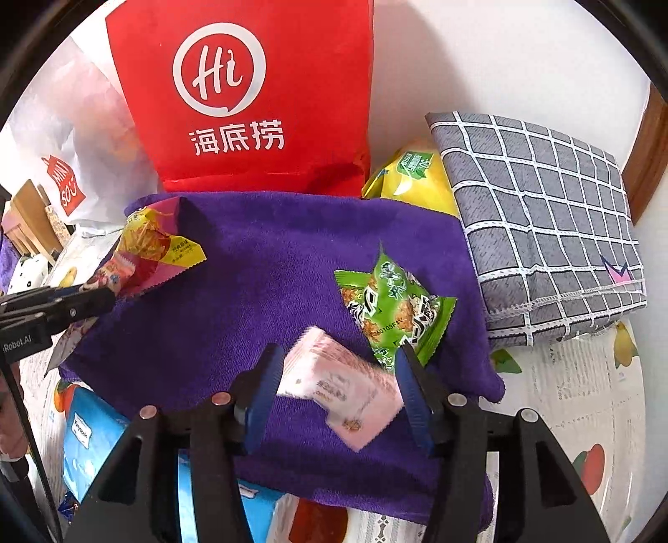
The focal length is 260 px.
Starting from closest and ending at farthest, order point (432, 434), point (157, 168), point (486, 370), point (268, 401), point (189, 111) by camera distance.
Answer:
1. point (432, 434)
2. point (268, 401)
3. point (486, 370)
4. point (189, 111)
5. point (157, 168)

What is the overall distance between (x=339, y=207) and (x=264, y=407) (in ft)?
0.553

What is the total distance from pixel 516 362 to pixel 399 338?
10.9 cm

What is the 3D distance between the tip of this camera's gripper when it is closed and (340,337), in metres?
0.044

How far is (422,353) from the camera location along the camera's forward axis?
0.153 m

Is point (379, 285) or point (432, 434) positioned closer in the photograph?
point (432, 434)

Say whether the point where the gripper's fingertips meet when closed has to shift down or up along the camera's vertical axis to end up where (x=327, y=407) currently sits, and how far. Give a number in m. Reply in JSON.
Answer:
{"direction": "down", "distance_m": 0.030}

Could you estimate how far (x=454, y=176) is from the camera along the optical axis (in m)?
0.191

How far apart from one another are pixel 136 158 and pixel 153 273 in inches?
6.39

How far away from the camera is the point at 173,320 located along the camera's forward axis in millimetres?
180

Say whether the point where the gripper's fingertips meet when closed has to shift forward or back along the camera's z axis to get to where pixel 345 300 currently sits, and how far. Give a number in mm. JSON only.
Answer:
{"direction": "forward", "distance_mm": 52}

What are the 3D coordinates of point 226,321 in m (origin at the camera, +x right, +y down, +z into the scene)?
(-0.086, 0.029, 0.181)

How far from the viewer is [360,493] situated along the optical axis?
0.317 feet

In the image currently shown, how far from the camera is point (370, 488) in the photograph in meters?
0.104

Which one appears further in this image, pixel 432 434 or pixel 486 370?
pixel 486 370

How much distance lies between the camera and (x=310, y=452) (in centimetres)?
13.0

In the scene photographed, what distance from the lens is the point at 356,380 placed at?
0.137 metres

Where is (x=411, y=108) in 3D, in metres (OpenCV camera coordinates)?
(0.086, -0.209, 0.245)

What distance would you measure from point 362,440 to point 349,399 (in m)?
0.024

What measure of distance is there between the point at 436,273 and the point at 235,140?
198mm

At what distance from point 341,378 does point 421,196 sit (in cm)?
16.1

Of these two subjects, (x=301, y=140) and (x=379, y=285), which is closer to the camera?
(x=379, y=285)

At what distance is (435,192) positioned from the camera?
20.2cm

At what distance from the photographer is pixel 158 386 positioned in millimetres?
147

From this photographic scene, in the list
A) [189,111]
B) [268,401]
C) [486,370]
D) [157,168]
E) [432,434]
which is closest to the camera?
[432,434]

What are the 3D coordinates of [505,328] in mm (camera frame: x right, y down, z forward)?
(116, 31, 150)

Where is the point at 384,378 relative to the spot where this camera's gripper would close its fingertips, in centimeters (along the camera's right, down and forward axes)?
(2.5, 1.9, 1.2)
